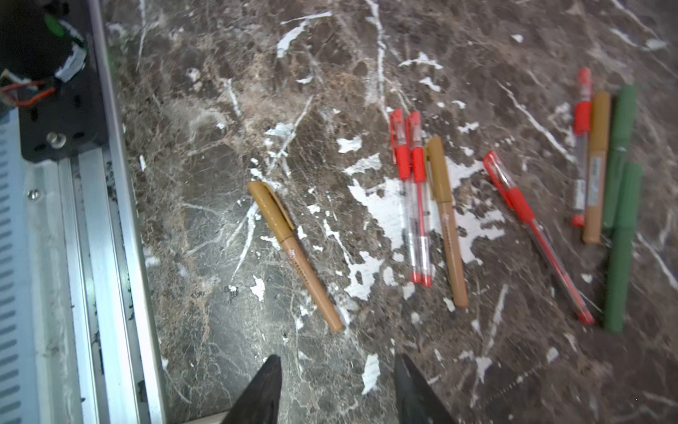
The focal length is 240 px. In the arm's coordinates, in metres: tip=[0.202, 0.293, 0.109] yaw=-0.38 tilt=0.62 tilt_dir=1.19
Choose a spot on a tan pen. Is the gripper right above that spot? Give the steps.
Tan pen: at (269, 204)
Going straight down, the gripper lands at: (342, 299)
Offset right in the image ≈ -0.064 m
Offset up in the image ≈ 0.074 m
Image right, in the arm's axes = (cos(yaw), sin(yaw)) = (cos(-0.38), sin(-0.38)) = (0.929, -0.371)
Image up, in the arm's axes = (-sin(yaw), cos(yaw)) = (0.371, 0.929)
Move = offset right × image right + offset up × image up = -0.064 × (0.929, -0.371) + 0.074 × (0.371, 0.929) = (-0.032, 0.092) m
Goal = tip + move = (0.202, 0.293) + (-0.032, 0.092) = (0.170, 0.385) m
Length of the move = √((-0.032)² + 0.092²) = 0.097 m
Lined up (within 0.02 m)? 0.097 ≥ 0.02, so no
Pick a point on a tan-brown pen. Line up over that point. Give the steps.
Tan-brown pen: at (601, 100)
Going straight down, the gripper lands at: (342, 299)
Offset right in the image ≈ 0.244 m
Offset up in the image ≈ 0.169 m
Image right, in the arm's axes = (cos(yaw), sin(yaw)) = (cos(-0.38), sin(-0.38)) = (0.929, -0.371)
Image up, in the arm's axes = (-sin(yaw), cos(yaw)) = (0.371, 0.929)
Move = offset right × image right + offset up × image up = 0.244 × (0.929, -0.371) + 0.169 × (0.371, 0.929) = (0.289, 0.066) m
Goal = tip + move = (0.202, 0.293) + (0.289, 0.066) = (0.491, 0.359) m
Length of the move = √(0.289² + 0.066²) = 0.296 m
Lined up before the move (within 0.02 m)? 0.296 ≥ 0.02, so no
